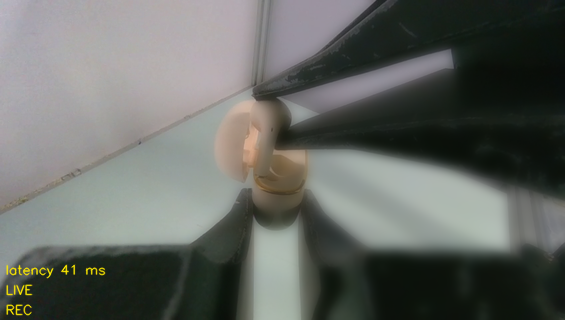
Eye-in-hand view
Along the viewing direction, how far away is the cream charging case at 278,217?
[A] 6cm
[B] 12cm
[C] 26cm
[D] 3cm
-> [B]
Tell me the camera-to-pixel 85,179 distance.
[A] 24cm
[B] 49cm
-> [B]
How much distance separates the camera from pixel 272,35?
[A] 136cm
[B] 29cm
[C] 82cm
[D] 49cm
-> [C]
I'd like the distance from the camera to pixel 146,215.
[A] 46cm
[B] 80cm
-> [A]
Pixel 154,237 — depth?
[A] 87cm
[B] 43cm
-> [B]
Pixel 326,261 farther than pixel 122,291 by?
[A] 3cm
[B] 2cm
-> [A]
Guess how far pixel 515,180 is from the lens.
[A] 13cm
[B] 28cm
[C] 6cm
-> [C]
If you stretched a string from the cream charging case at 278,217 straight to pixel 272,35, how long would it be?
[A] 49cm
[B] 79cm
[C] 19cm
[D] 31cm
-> [B]
